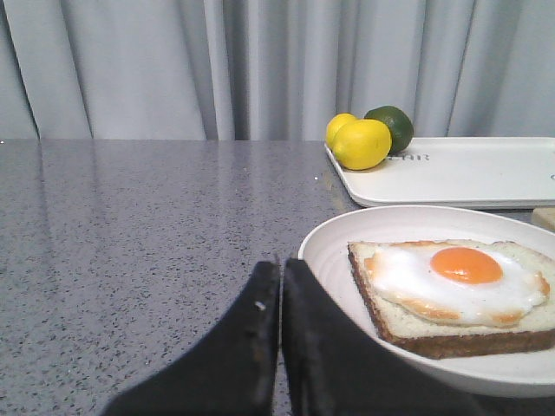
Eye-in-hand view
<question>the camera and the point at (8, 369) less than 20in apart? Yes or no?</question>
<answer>yes</answer>
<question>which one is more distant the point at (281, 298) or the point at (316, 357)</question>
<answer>point at (281, 298)</answer>
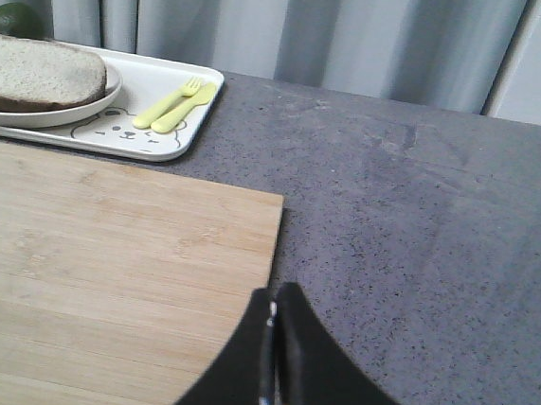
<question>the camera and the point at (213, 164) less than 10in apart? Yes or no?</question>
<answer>no</answer>
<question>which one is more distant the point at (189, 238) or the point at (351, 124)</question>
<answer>point at (351, 124)</answer>
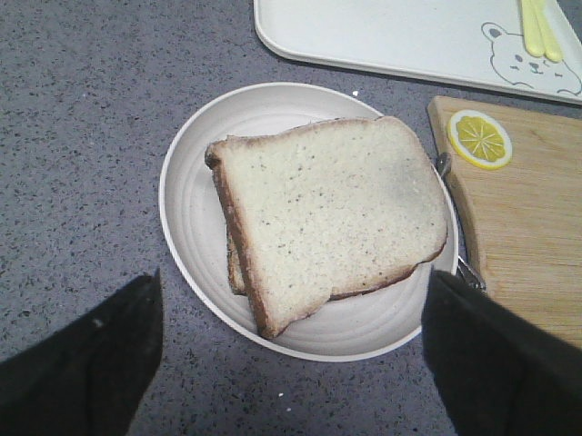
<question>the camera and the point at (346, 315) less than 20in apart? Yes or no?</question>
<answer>yes</answer>
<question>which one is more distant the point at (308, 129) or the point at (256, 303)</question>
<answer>point at (308, 129)</answer>
